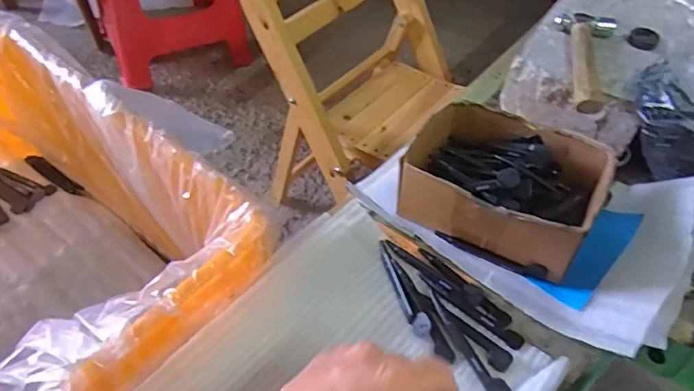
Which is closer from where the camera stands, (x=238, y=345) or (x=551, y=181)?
(x=238, y=345)

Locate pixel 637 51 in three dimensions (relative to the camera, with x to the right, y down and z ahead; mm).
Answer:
(299, -149, 555)

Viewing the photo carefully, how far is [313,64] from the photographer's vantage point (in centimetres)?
149.8

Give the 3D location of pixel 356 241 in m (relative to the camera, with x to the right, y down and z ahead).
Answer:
(0.009, 0.041, 0.478)

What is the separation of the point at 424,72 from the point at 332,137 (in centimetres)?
28.9

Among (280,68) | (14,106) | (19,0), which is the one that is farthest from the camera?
(19,0)

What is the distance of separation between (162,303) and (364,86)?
740 mm

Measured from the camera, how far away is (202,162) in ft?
1.580

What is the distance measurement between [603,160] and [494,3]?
1.948 meters

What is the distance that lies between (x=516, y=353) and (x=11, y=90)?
24.34 inches

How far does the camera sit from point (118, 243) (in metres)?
0.651

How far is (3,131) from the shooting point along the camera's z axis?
0.690m

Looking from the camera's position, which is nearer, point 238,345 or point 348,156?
point 238,345

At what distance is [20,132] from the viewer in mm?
671

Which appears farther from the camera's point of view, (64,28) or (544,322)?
(64,28)

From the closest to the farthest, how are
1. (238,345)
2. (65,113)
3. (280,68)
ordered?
(238,345)
(65,113)
(280,68)

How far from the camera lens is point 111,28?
1.314 metres

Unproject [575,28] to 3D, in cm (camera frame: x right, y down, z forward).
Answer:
(24.2, -17.7, 57.2)

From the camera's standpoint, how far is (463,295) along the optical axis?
447 mm

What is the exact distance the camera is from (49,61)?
564 mm

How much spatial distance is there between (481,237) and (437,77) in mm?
662

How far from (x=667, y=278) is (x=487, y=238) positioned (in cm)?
14.0

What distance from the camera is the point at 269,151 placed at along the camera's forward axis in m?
1.296
